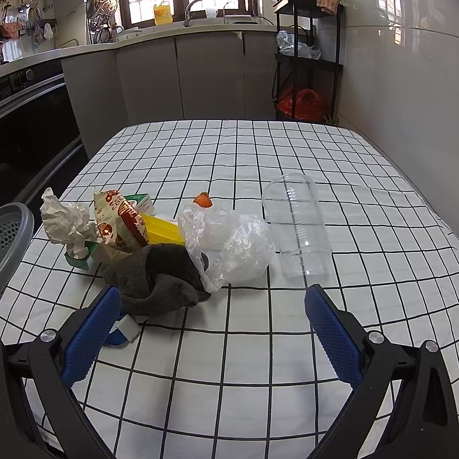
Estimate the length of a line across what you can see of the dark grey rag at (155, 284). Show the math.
Real size ≈ 5.6 cm
Opposite edges: (138, 249), (170, 312)
Apparent size = √((170 − 138)² + (312 − 249)²) = 71 px
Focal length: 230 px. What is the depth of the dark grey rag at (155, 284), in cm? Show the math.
Depth = focal length × real size / apparent size = 230 × 5.6 / 71 = 18.1 cm
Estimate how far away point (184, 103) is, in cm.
115.4
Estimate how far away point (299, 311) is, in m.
0.194
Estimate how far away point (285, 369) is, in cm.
15.6
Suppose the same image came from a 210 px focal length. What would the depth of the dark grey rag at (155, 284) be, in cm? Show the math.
Depth = focal length × real size / apparent size = 210 × 5.6 / 71 = 16.6 cm
